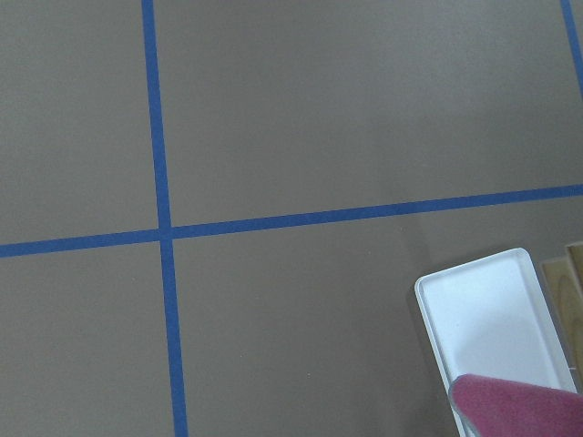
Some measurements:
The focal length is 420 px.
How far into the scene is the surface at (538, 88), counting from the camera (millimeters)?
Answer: Approximately 398 mm.
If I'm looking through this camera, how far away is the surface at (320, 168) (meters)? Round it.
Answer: Approximately 0.37 m.
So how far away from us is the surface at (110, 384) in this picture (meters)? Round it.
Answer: 0.33 m or so.
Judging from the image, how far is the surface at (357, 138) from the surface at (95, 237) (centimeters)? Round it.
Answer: About 24 cm apart.
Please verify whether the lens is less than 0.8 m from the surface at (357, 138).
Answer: yes
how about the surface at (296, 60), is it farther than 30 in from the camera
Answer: no
